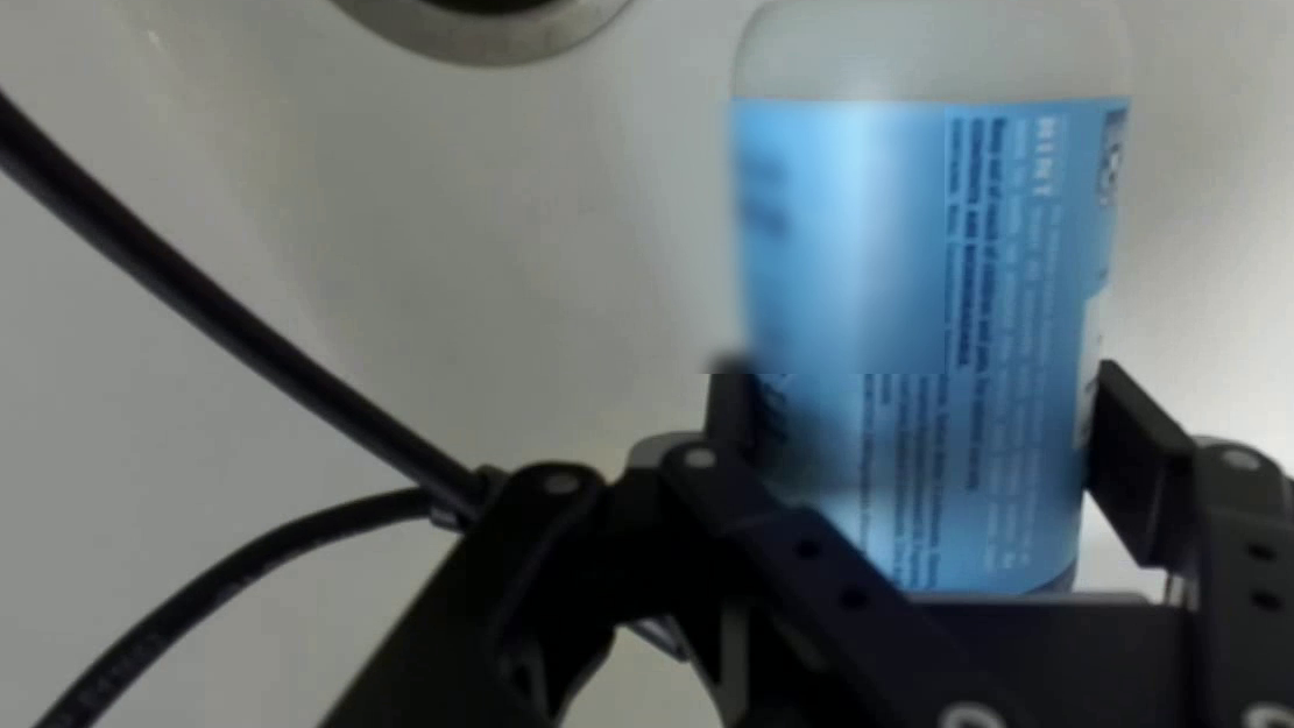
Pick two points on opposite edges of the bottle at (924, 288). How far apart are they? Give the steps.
Physical span ≈ 6.0 cm
Edges: (739, 282), (1105, 294)
Apparent span = √((1105 - 739)² + (294 - 282)²) = 366 px
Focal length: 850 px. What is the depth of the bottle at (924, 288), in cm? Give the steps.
Distance from the camera = focal length · physical span / apparent span = 850 · 6.0 / 366 = 13.9 cm
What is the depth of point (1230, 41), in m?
0.242
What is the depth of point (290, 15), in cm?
25.0
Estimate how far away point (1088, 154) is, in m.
0.125
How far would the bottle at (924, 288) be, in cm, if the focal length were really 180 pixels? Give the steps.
Distance from the camera = focal length · physical span / apparent span = 180 · 6.0 / 366 = 3.0 cm
